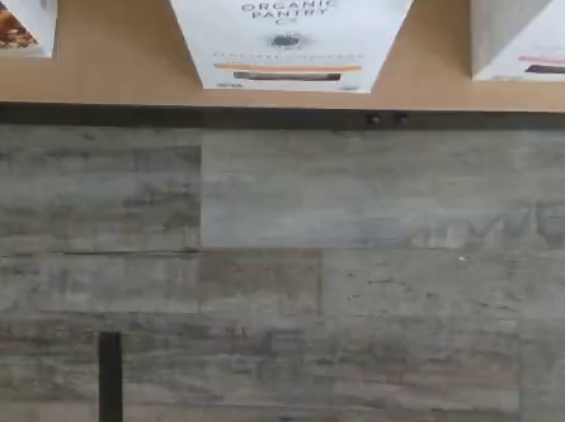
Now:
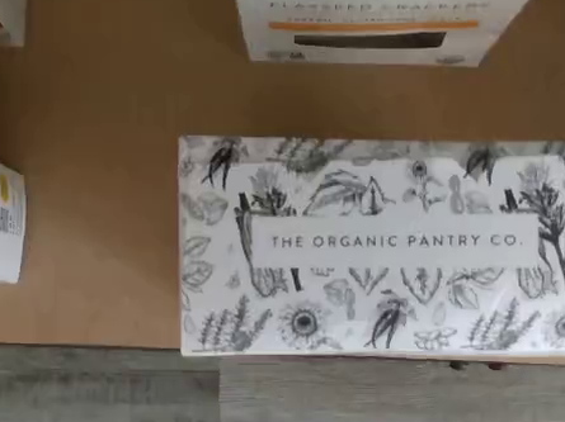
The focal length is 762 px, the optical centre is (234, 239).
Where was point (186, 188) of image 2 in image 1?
out of view
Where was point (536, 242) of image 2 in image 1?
out of view
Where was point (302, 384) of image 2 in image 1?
[264, 155]
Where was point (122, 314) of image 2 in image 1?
[128, 80]
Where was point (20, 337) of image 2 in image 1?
[54, 97]
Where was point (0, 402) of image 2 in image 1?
[36, 172]
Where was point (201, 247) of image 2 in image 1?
out of view
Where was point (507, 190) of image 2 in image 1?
out of view
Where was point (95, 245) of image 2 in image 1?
[108, 30]
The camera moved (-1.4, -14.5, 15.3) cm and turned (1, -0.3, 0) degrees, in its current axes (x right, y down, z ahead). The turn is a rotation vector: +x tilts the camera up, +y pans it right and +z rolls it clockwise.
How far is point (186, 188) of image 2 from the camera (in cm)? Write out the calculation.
Match in image 1: out of view, so can't triangulate
Estimated depth ≈ 21.9 cm
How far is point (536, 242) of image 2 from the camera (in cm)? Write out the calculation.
Match in image 1: out of view, so can't triangulate
Estimated depth ≈ 20.5 cm
